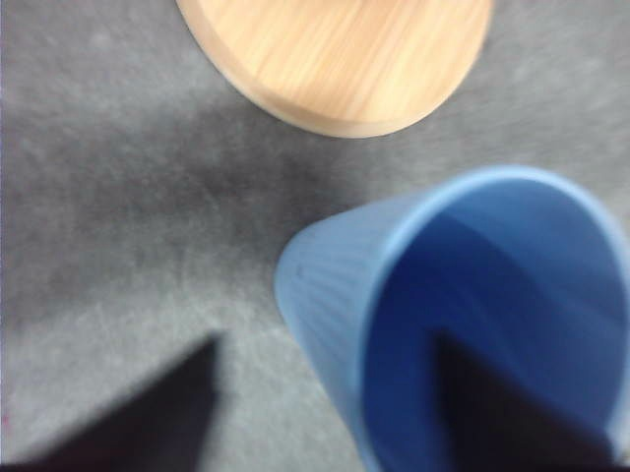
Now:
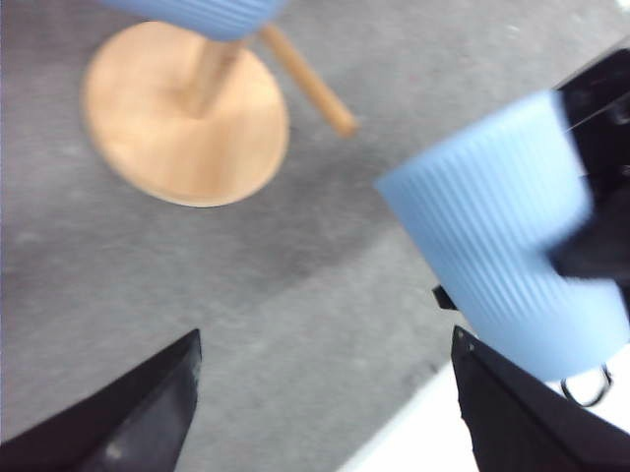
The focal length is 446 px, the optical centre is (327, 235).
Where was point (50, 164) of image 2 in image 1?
out of view
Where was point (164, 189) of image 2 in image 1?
[254, 78]
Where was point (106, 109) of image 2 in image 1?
out of view
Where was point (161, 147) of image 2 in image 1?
[271, 0]
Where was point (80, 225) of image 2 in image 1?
[91, 98]
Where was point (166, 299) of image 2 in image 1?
[202, 271]
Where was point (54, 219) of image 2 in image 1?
[49, 73]
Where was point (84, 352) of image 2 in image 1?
[37, 324]
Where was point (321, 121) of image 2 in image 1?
[535, 45]
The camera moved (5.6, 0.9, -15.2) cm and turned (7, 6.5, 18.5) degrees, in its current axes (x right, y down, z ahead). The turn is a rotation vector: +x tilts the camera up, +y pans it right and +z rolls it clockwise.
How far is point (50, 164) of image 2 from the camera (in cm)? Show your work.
In image 1: out of view, so can't triangulate
Estimated depth ~ 31.2 cm
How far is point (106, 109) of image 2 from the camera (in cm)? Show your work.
In image 1: out of view, so can't triangulate
Estimated depth ~ 32.4 cm
